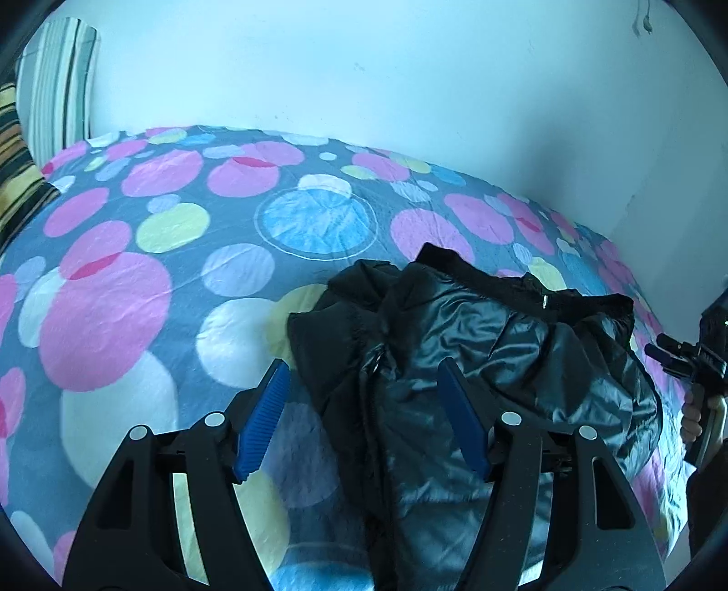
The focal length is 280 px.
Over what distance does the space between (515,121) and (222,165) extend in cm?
68.9

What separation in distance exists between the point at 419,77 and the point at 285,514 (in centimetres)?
74.0

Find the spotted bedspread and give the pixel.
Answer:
(113, 313)

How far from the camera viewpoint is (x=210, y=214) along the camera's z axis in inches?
12.27

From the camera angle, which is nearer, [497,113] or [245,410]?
[245,410]

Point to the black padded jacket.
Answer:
(478, 345)

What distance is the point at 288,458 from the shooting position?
0.528ft

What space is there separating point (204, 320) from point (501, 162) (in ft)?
2.509

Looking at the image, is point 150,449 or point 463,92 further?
point 463,92

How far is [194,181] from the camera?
35.2cm

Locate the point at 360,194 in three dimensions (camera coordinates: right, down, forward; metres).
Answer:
(-0.008, -0.155, 0.422)

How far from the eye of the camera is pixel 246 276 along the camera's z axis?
260 millimetres

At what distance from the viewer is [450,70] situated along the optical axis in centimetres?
47.0

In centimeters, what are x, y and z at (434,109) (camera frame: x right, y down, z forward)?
(16.1, -43.4, 54.4)

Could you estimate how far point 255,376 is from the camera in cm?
19.5

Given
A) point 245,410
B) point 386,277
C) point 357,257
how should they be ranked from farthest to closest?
point 357,257 > point 386,277 > point 245,410

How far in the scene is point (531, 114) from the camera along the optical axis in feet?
1.746

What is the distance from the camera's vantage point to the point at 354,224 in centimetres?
36.7

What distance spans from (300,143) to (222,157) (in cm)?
17.4
